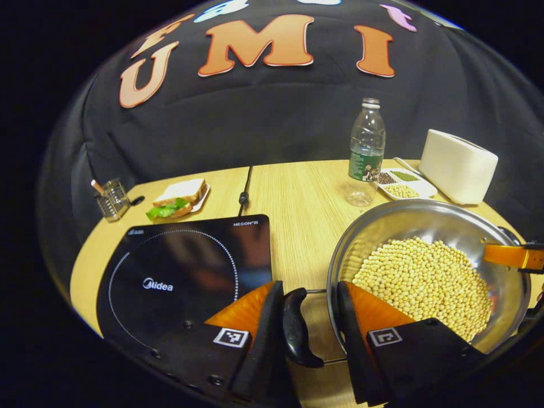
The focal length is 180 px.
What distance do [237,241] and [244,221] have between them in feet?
0.134

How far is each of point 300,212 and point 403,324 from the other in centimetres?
27.9

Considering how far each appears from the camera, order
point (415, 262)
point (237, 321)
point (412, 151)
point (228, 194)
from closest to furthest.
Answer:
1. point (237, 321)
2. point (415, 262)
3. point (228, 194)
4. point (412, 151)

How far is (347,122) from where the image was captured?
0.503m

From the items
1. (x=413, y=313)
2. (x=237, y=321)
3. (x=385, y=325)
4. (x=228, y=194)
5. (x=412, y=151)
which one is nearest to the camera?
(x=385, y=325)

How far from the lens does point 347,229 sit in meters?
0.162

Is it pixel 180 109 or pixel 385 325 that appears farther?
pixel 180 109

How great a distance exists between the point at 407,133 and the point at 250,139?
0.584m

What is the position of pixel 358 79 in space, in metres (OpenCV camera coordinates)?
(0.241, -0.447, 0.385)

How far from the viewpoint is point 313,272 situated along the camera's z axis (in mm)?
213

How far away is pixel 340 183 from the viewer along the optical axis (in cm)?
41.1

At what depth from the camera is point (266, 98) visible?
1.601 ft

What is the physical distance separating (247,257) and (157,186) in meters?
0.571

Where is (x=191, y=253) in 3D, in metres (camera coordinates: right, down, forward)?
(-0.106, 0.070, 0.209)

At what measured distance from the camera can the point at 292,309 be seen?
0.357ft

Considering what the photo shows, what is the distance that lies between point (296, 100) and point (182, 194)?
45.5 cm

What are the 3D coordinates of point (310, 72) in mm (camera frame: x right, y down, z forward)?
(93, -465, 411)

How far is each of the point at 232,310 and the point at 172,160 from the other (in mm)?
693

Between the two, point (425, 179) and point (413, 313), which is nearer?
point (413, 313)

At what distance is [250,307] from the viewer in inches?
3.96

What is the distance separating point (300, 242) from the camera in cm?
26.4

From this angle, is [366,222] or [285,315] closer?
[285,315]

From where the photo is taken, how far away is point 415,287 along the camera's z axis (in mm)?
137
